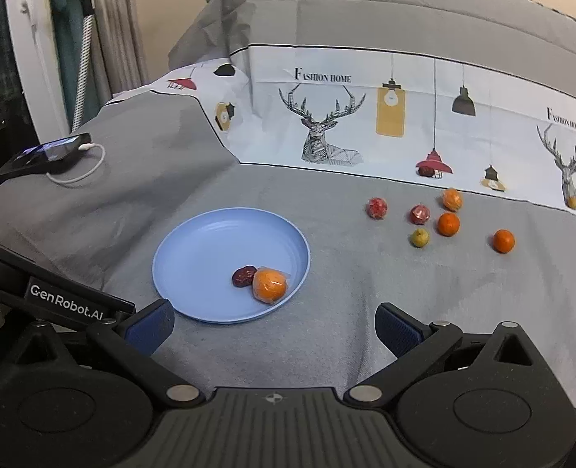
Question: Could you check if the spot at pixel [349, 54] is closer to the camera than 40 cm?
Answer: no

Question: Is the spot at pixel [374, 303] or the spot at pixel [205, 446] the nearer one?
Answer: the spot at pixel [205, 446]

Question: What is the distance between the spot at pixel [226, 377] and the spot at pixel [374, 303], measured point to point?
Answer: 18.6 cm

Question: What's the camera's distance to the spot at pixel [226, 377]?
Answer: 28.2 cm

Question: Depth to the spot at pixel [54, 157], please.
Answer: 29.4 cm

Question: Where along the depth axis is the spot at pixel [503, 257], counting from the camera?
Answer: 39.2 cm

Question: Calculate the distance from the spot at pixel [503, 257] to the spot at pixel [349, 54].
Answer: 51.9 cm

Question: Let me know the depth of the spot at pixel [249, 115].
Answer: 67.8 cm

